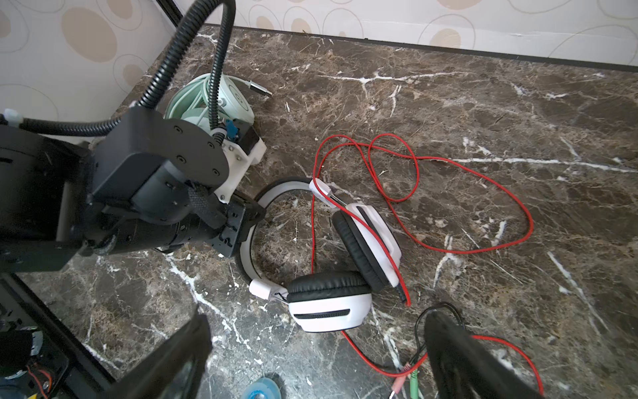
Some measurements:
I want the depth gap: how far behind the point at (140,209) is the point at (504,350), in centimeters? Answer in JSON.

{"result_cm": 9.5}

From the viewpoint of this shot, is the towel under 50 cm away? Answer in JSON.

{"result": null}

What depth does the camera see the white headset at, in centimeters? Answer in JSON.

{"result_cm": 21.0}

